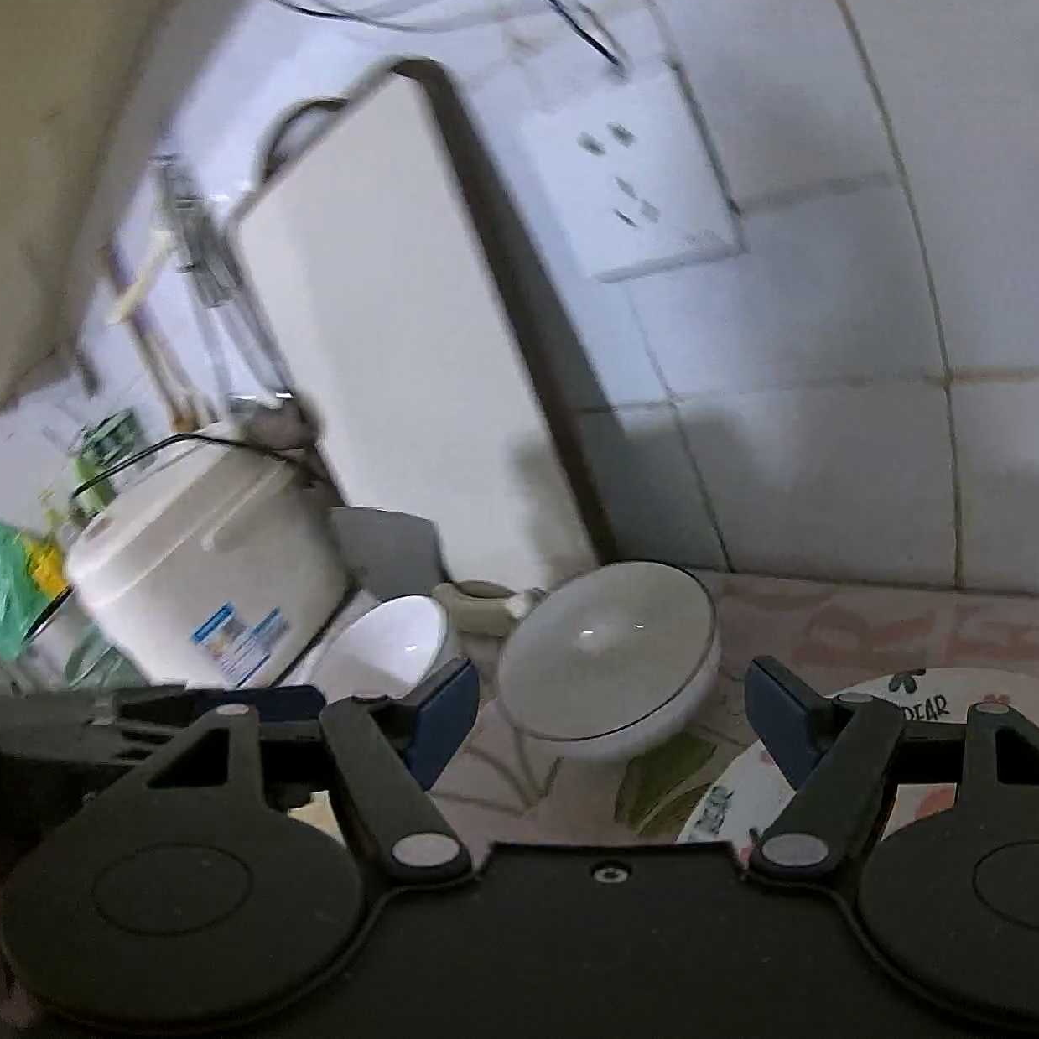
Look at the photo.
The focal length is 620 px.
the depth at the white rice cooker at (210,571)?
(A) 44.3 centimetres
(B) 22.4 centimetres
A
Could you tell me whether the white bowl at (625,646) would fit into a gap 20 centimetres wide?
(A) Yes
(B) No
A
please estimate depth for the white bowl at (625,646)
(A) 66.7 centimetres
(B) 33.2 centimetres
B
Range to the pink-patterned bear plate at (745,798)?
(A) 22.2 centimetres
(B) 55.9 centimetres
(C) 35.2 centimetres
A
